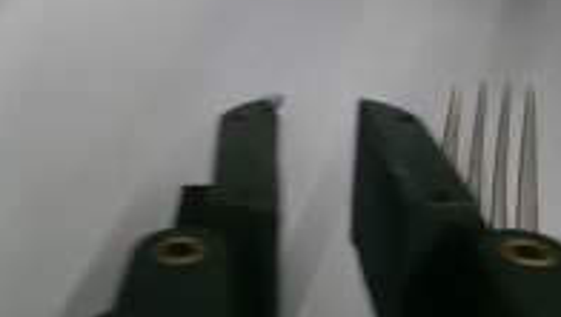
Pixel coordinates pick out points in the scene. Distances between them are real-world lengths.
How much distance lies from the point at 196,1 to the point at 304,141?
0.048 meters

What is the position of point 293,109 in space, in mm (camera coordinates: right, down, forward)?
(3, -12, 146)

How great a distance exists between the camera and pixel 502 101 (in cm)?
15.4

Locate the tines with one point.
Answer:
(499, 161)

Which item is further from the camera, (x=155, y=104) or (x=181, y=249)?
(x=155, y=104)

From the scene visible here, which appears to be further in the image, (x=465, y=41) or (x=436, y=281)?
(x=465, y=41)

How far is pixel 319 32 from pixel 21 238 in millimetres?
85

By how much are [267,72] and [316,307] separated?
5.7 cm

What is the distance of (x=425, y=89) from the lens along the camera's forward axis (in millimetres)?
153

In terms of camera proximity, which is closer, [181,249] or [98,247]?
[181,249]

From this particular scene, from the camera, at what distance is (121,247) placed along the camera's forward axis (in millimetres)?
126

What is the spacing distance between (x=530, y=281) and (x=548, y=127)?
0.319 ft

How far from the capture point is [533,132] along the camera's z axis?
150mm

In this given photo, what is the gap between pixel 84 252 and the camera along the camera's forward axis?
12.4 cm

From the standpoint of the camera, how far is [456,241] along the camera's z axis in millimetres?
74

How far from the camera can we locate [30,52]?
144mm

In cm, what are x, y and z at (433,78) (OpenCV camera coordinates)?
(3.8, -2.0, 15.4)

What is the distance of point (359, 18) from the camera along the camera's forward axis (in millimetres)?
161
